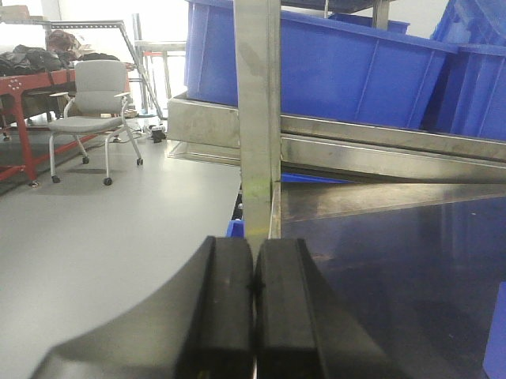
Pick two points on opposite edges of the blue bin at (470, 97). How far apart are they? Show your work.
Actual size ≈ 14.7 cm
Opposite edges: (470, 45), (470, 135)
Size in the image = 135 - 45 = 90 px
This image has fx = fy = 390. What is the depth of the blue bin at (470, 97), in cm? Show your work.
Depth = focal length · actual size / size in the image = 390 · 14.7 / 90 = 63.7 cm
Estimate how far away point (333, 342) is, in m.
0.072
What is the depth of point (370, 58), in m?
0.677
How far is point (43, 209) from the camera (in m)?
2.221
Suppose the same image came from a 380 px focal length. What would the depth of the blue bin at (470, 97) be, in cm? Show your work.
Depth = focal length · actual size / size in the image = 380 · 14.7 / 90 = 62.1 cm
